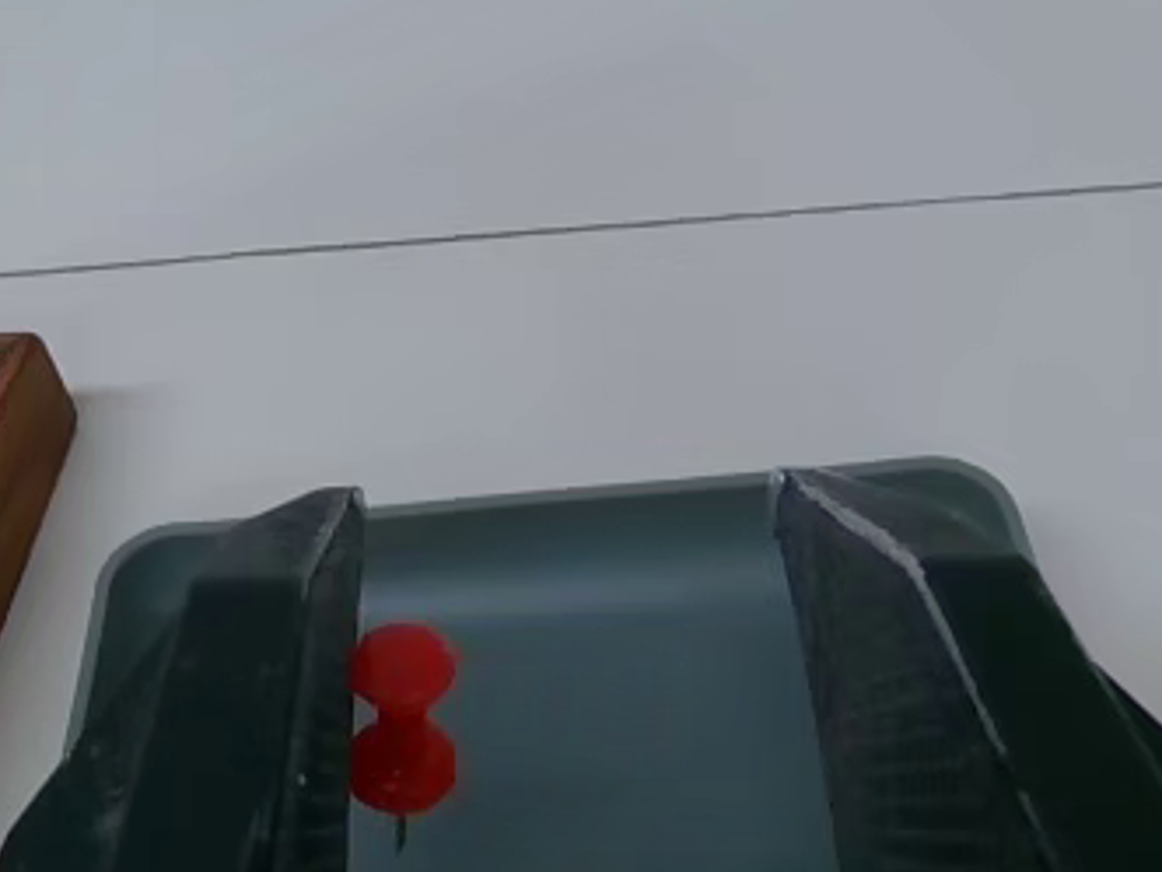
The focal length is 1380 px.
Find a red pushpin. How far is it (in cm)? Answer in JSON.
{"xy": [397, 719], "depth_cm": 10.1}
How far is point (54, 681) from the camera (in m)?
0.15
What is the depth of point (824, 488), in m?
0.09
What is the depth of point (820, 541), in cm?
8.9
